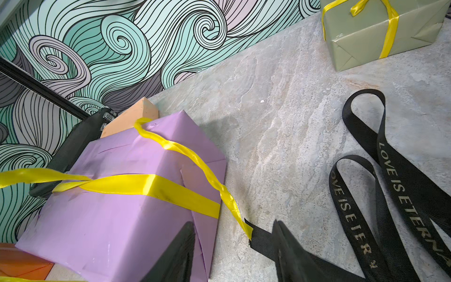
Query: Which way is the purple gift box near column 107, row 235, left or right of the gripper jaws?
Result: left
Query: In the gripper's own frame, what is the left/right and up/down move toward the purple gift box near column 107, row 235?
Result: left by 4.3 in and down by 1.8 in
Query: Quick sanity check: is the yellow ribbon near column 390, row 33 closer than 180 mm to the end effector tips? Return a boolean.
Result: false
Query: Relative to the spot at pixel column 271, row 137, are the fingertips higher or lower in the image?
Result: lower
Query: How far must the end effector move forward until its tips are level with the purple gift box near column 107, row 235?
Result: about 1.1 in
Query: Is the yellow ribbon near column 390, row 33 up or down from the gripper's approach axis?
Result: up
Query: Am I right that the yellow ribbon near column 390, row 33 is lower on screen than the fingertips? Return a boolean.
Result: false
